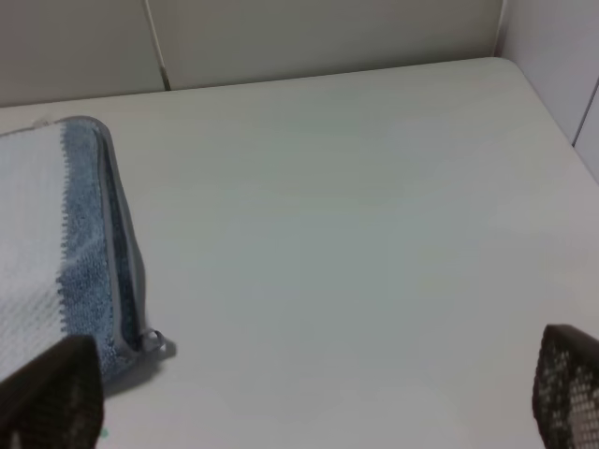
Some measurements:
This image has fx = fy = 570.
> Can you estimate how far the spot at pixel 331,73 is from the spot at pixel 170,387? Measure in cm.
42.9 cm
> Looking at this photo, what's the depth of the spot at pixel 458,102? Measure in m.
0.623 m
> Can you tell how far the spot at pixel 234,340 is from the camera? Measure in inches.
16.9 in
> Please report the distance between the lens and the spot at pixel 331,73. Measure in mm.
686 mm
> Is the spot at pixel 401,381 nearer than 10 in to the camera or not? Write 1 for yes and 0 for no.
0
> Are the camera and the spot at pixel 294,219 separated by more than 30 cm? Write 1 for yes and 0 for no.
1
